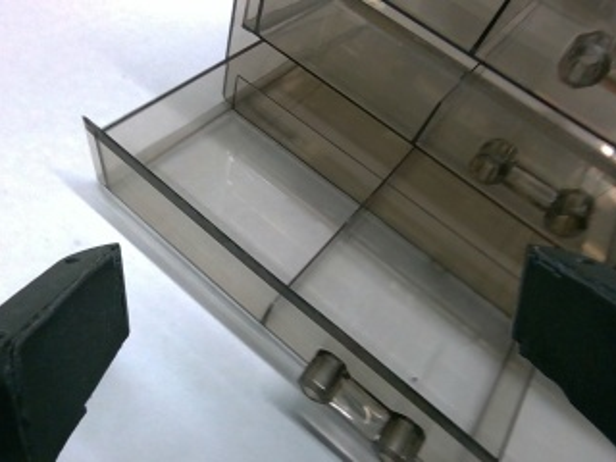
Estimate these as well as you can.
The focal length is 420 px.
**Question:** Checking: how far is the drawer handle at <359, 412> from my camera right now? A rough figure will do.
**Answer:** 11 centimeters

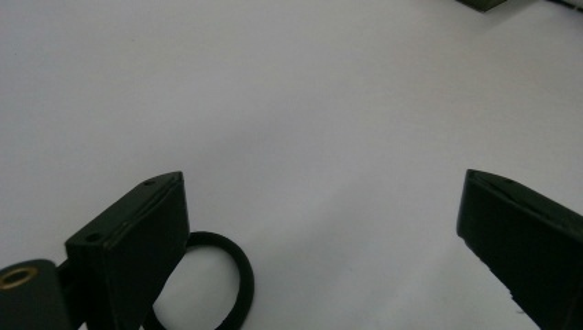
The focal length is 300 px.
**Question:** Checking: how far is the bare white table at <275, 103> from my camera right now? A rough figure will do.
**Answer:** 19 centimeters

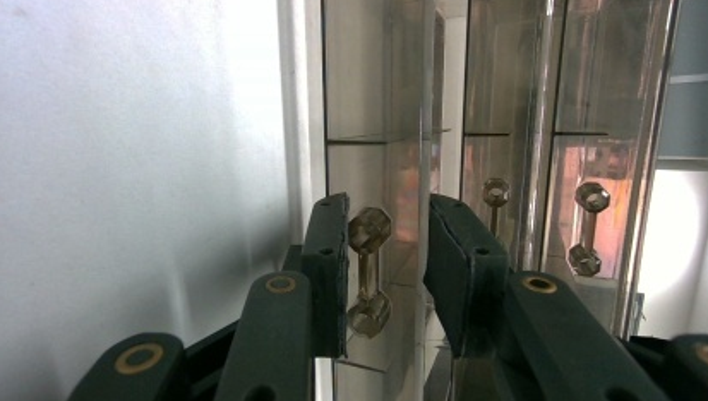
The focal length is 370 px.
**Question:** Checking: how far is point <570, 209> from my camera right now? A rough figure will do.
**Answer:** 14 centimeters

